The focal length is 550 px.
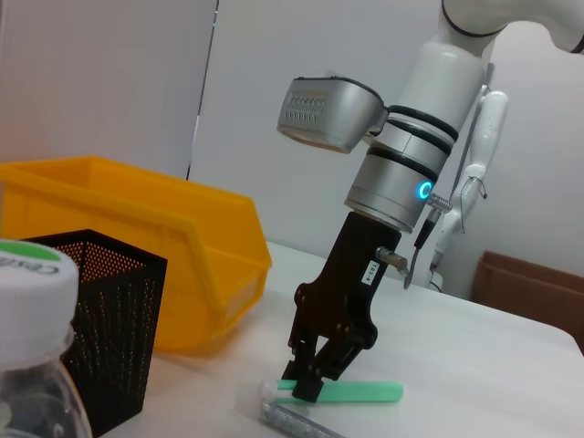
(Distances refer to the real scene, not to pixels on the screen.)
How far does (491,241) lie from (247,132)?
7.131 ft

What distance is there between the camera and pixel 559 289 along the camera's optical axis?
96.10 inches

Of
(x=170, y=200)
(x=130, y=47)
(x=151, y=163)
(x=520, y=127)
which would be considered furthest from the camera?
(x=520, y=127)

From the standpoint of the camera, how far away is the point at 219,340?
51.0cm

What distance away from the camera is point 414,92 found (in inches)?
15.96

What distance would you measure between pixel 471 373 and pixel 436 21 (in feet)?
1.55

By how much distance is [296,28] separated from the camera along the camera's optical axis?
2.699 ft

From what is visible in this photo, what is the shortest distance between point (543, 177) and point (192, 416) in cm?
259.8

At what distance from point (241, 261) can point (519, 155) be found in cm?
239.1

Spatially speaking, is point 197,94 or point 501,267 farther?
point 501,267

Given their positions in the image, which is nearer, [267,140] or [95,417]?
[95,417]

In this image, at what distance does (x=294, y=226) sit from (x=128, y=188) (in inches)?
14.02

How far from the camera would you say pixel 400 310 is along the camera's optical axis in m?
0.70

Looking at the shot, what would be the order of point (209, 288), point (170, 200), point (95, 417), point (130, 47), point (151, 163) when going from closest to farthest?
1. point (95, 417)
2. point (209, 288)
3. point (170, 200)
4. point (130, 47)
5. point (151, 163)

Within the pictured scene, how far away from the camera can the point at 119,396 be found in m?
0.35

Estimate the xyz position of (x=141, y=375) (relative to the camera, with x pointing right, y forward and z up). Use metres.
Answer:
(-0.094, 0.366, -0.101)

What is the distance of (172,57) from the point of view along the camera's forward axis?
2.531ft

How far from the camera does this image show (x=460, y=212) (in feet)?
7.30

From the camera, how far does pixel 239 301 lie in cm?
48.7

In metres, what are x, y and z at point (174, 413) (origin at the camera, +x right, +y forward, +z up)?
(-0.077, 0.388, -0.133)

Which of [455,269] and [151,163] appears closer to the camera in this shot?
[151,163]

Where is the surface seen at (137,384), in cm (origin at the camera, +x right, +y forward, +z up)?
(-9.6, 36.4, -10.6)

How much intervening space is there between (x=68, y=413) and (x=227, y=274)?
1.392 feet
